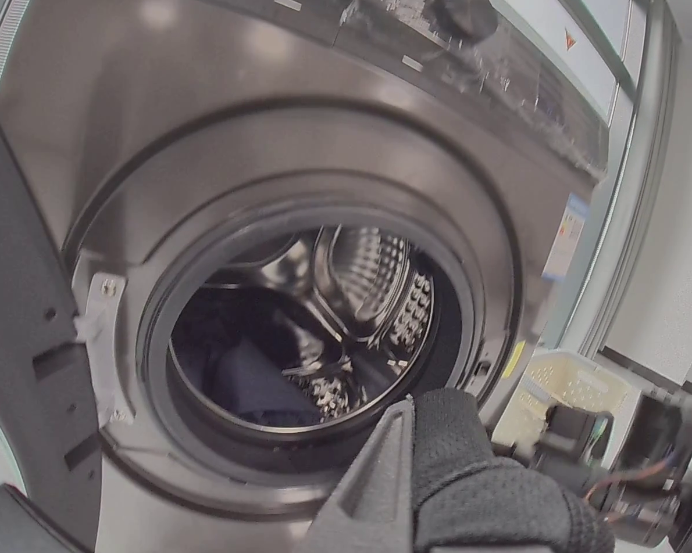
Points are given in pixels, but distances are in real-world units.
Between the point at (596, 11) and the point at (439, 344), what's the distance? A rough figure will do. The estimated distance from the point at (439, 344) to the point at (596, 11) is 2257 millimeters.
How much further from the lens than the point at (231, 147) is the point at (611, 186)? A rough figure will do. Compared with the point at (231, 147), the point at (611, 186) is farther from the lens by 1203 millimeters.
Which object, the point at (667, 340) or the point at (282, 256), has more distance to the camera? Of the point at (667, 340) and the point at (282, 256), the one with the larger depth is the point at (667, 340).
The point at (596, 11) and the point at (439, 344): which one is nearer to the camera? Of the point at (596, 11) and the point at (439, 344), nearest the camera position is the point at (439, 344).
